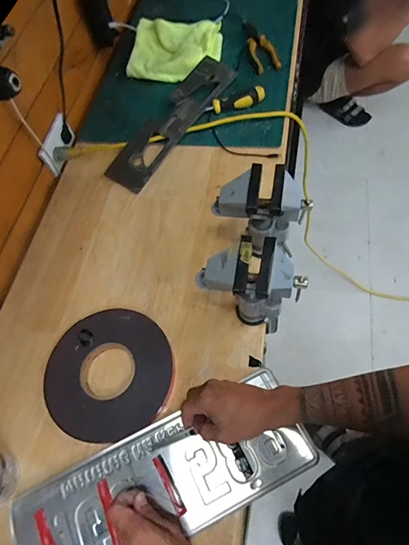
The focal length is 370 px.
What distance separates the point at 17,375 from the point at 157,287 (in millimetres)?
259

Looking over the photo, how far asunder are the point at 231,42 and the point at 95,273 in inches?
26.28

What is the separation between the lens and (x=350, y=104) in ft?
6.017

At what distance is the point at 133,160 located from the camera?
29.17 inches

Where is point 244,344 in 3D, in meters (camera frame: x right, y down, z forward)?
(0.061, 0.108, 0.551)

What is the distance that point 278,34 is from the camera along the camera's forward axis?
91.5 centimetres

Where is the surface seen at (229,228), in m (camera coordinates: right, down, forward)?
(0.045, -0.077, 0.648)

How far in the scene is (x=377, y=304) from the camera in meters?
1.407

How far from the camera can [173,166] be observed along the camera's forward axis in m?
0.739

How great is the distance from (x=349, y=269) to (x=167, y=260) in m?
1.052

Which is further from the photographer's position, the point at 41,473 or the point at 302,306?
the point at 302,306

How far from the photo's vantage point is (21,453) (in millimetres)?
527

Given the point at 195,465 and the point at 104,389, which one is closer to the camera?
the point at 195,465

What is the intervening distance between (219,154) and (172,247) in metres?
0.230

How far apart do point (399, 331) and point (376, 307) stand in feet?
0.374

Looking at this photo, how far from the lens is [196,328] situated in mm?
574

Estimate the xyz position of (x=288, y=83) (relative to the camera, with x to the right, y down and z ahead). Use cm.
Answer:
(18.9, -42.8, 82.5)

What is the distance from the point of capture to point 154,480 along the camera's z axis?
472mm

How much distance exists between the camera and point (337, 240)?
1554mm

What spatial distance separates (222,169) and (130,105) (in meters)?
0.298

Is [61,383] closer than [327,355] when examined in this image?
Yes

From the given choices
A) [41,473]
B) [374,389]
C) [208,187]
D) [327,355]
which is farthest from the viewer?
[327,355]

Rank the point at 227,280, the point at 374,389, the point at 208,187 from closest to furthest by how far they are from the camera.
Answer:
1. the point at 374,389
2. the point at 227,280
3. the point at 208,187
